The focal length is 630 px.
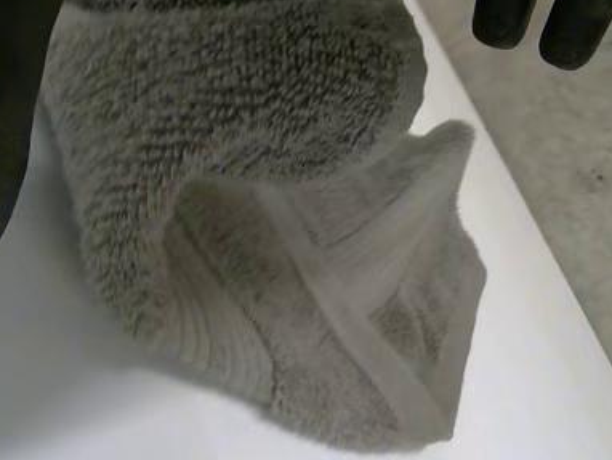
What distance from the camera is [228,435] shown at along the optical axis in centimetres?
19.7

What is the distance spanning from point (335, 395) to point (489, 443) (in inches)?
5.74

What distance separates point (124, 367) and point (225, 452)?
0.135 feet

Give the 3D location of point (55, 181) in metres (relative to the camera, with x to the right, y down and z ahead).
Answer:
(-0.073, -0.014, 0.184)

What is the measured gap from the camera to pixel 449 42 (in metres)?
0.699

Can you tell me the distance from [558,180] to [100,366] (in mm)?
577

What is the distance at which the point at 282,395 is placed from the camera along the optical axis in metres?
0.218

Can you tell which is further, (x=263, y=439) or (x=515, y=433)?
(x=515, y=433)

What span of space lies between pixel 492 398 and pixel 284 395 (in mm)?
195

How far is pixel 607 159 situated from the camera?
621mm

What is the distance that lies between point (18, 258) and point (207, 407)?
7.1cm

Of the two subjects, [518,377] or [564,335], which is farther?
[564,335]

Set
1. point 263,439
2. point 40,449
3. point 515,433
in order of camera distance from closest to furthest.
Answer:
point 40,449
point 263,439
point 515,433

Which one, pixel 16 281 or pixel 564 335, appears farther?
pixel 564 335

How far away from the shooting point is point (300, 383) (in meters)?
0.222

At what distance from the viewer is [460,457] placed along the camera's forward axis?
0.304m

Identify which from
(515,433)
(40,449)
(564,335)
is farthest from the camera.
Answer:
(564,335)

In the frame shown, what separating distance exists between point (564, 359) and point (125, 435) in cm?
43.9

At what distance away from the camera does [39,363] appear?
163 mm

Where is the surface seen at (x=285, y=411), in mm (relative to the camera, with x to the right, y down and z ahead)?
(-7, 62, 219)

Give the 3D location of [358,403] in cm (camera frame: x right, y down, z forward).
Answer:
(1.9, 6.4, 23.8)

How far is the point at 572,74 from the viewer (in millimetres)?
633

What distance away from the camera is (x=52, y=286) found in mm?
174
